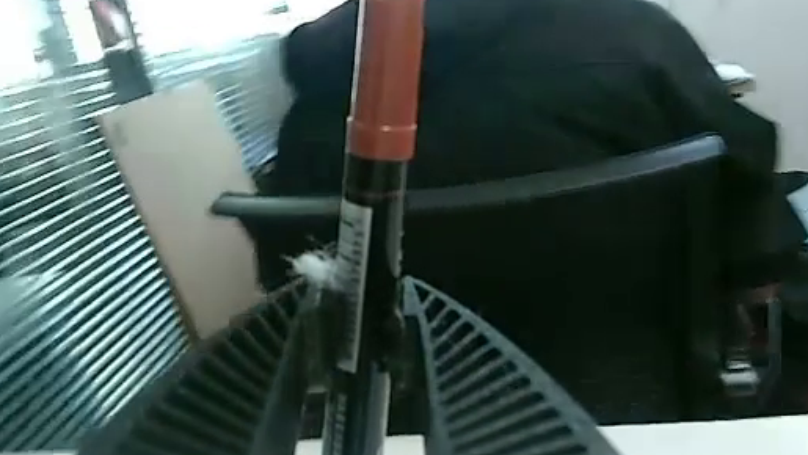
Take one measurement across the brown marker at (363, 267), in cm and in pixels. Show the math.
Actual size ≈ 1.1 cm
Edges: (339, 265), (398, 270)
Apparent size = √((398 − 339)² + (270 − 265)²) = 59 px
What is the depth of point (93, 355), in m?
1.116
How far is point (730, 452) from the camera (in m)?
0.487
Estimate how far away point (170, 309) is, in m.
1.300
